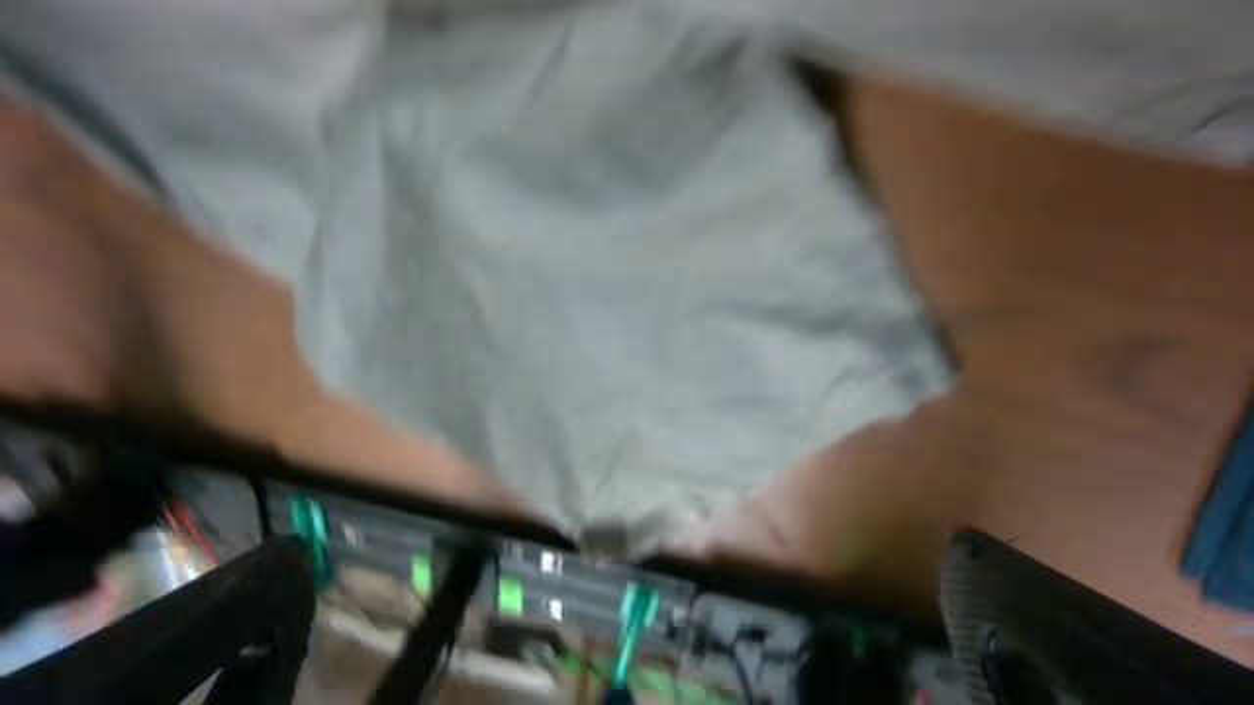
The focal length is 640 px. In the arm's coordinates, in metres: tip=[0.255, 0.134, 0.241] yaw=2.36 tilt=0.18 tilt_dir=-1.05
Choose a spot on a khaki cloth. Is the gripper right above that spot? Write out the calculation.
Khaki cloth: at (586, 255)
Spot straight below the gripper: (708, 236)
Gap right in the image ≈ -0.064 m
Gap up in the image ≈ -0.013 m
Image right, in the arm's axes = (cos(yaw), sin(yaw)) = (cos(2.36), sin(2.36)) = (-0.710, 0.704)
Image up, in the arm's axes = (-sin(yaw), cos(yaw)) = (-0.704, -0.710)
Move = gap right × image right + gap up × image up = -0.064 × (-0.710, 0.704) + (-0.013) × (-0.704, -0.710) = (0.055, -0.036) m
Goal = tip + move = (0.255, 0.134) + (0.055, -0.036) = (0.310, 0.098) m
Distance to move = √(0.055² + (-0.036)²) = 0.066 m
Lined up (within 0.02 m)? 0.066 ≥ 0.02, so no
